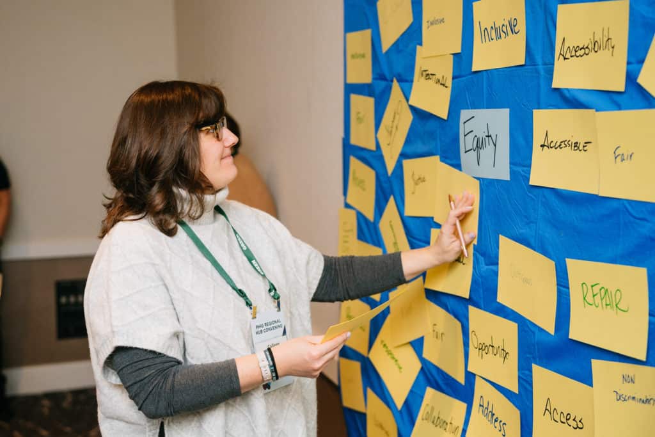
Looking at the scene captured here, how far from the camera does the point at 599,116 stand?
3.36 ft

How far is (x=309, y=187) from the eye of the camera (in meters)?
2.25

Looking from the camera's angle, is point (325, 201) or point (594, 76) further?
point (325, 201)

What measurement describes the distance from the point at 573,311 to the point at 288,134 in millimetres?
1472

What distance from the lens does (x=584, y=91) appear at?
105 centimetres

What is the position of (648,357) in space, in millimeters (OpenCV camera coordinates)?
(447, 193, 976)

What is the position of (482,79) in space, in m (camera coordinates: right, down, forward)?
(0.29, -0.26, 1.29)

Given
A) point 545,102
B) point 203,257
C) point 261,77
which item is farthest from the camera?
point 261,77

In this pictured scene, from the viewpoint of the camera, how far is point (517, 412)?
1.25 m

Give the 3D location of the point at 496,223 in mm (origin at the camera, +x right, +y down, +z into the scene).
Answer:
(311, 9, 1291)

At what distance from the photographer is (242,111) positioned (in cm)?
302

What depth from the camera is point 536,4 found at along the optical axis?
1130 millimetres

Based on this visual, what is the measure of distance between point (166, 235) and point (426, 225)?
1.82 ft

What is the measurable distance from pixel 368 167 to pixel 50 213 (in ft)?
8.96

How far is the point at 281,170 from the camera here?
2.52 meters

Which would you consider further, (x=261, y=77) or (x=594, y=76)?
(x=261, y=77)

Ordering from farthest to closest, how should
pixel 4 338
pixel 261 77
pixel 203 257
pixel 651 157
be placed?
pixel 4 338
pixel 261 77
pixel 203 257
pixel 651 157

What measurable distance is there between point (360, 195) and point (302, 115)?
0.52 metres

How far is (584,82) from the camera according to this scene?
1.05 m

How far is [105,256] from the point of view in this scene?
4.33ft

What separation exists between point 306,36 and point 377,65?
537 mm

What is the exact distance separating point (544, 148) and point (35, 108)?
341cm

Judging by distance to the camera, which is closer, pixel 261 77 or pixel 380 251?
pixel 380 251
